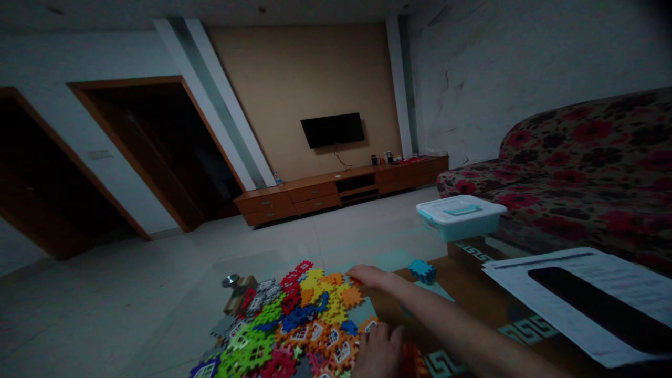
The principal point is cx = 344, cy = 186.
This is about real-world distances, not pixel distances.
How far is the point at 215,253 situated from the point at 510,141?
2889mm

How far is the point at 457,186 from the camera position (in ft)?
3.651

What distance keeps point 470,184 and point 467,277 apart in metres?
0.692

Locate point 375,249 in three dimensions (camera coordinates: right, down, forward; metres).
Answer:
(0.205, 0.548, 1.087)

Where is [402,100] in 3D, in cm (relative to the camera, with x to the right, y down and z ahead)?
(73.8, -145.7, 212.8)

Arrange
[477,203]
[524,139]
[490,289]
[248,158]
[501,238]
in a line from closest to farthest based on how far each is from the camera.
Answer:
[477,203], [490,289], [501,238], [524,139], [248,158]

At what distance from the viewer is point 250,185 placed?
2.120m

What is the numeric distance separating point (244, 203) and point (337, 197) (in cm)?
96.4

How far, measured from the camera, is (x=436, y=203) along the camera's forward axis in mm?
675

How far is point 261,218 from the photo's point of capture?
1.781 meters

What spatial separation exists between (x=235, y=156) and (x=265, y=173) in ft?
1.305

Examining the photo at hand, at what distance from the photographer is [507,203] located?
34.71 inches

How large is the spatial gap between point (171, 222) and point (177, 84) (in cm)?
258.2

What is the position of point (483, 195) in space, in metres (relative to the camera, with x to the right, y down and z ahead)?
(0.838, 0.075, 1.003)

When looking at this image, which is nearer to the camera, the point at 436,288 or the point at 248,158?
the point at 436,288

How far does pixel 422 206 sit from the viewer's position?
0.667 m

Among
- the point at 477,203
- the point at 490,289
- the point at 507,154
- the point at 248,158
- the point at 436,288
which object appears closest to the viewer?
the point at 436,288

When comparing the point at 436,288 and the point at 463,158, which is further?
the point at 463,158

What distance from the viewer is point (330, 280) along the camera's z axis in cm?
49.4

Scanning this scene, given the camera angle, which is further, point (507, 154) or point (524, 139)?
point (507, 154)

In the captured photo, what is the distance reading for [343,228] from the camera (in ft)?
4.829

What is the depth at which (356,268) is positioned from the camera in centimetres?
48.3

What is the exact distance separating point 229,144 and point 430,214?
2084 millimetres
